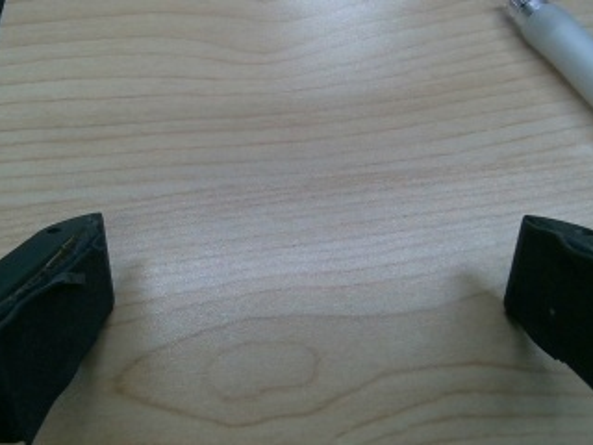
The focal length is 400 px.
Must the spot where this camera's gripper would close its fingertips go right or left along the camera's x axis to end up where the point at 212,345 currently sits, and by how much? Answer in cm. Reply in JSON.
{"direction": "left", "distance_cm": 2.0}

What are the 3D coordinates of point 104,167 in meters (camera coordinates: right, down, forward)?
(-0.053, -0.015, 0.108)

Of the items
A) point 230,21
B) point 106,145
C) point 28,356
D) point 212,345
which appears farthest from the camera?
point 230,21

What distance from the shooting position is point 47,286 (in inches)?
2.40

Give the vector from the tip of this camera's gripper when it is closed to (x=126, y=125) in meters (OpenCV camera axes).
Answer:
(-0.051, -0.036, 0.000)

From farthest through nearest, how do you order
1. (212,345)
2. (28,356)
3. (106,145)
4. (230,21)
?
(230,21), (106,145), (212,345), (28,356)

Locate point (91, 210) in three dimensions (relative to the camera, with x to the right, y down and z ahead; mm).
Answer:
(-54, -3, 102)

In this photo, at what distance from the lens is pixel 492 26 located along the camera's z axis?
0.454 feet

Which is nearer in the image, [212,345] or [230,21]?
[212,345]

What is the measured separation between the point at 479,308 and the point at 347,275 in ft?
0.103

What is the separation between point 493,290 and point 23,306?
0.098 m

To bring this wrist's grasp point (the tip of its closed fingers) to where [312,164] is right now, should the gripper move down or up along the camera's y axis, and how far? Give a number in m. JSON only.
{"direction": "up", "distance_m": 0.024}

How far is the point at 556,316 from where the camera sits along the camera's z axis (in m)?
0.071

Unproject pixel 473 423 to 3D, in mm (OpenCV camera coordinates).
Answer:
(37, 42, 87)

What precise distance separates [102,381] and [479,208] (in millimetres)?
101

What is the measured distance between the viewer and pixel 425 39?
13.4 cm

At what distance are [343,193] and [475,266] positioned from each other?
0.037 meters

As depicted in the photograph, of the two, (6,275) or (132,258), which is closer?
(6,275)

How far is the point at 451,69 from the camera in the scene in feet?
0.424

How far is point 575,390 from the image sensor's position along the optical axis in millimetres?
91

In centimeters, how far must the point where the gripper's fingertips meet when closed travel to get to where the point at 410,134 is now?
4.5

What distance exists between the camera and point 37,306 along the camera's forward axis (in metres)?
0.060

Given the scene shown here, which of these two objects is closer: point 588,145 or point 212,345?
point 212,345

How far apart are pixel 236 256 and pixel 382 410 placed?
48 millimetres

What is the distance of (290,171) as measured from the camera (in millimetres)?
110

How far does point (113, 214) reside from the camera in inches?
4.02
